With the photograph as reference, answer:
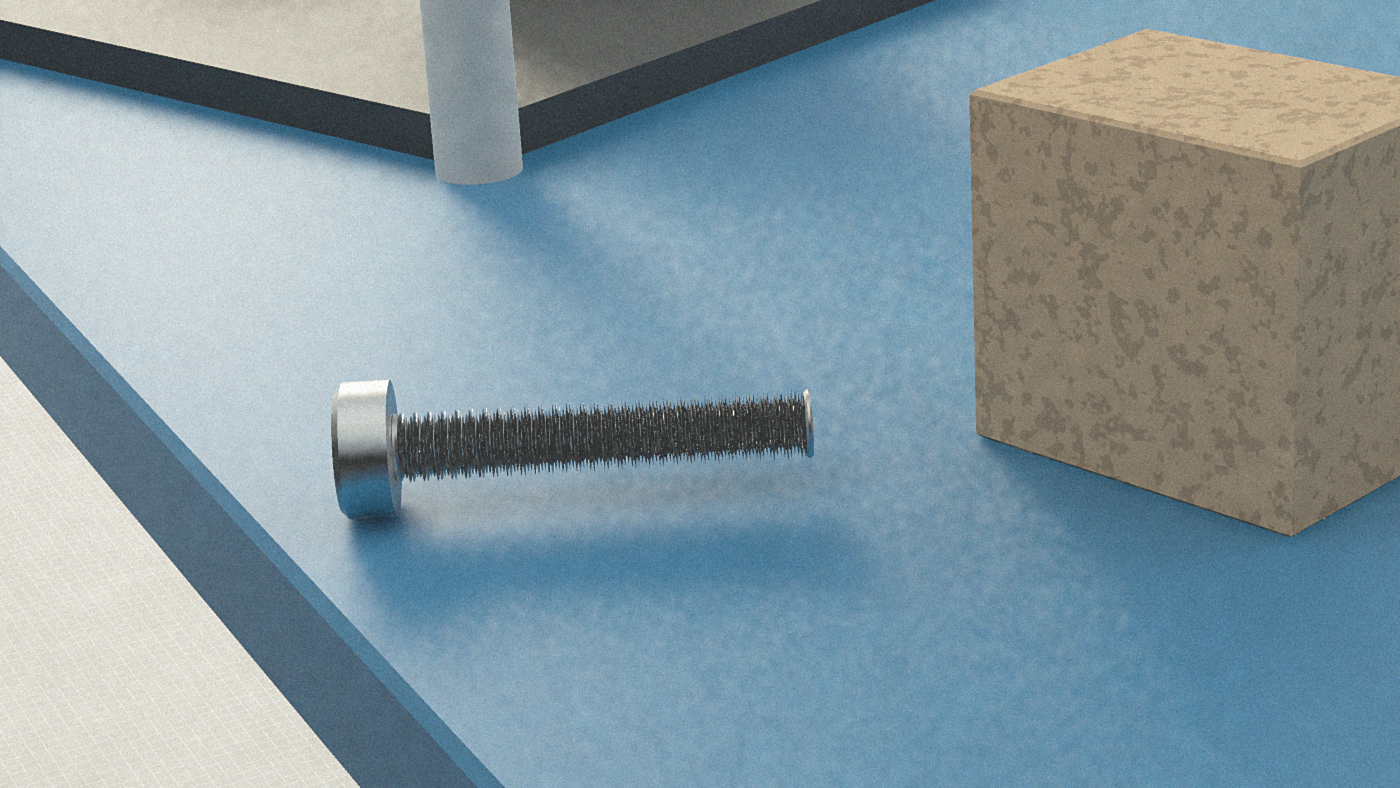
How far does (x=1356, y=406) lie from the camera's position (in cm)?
46.2

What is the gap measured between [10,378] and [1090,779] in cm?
203.3

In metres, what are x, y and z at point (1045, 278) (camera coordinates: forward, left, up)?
(0.480, -0.057, 0.019)

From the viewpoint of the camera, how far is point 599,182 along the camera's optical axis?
2.120 ft

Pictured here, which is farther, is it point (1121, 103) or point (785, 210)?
point (785, 210)

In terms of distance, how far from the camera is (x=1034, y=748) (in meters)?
0.40

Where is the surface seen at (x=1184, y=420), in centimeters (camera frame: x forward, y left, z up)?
(46.7, -7.8, -0.4)

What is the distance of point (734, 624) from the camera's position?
0.44m

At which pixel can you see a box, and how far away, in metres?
[1192, 273], 0.457 metres

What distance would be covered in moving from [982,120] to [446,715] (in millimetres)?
137

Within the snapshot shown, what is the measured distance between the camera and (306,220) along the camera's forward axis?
2.076ft

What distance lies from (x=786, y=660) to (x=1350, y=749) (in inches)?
3.28

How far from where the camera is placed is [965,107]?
68.4cm

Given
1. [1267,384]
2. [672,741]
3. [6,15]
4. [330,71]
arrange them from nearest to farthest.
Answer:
[672,741], [1267,384], [330,71], [6,15]

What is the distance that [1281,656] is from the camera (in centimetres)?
42.3

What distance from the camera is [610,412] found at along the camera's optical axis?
482 mm

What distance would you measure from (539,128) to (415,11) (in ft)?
0.31

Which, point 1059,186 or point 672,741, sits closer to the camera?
point 672,741
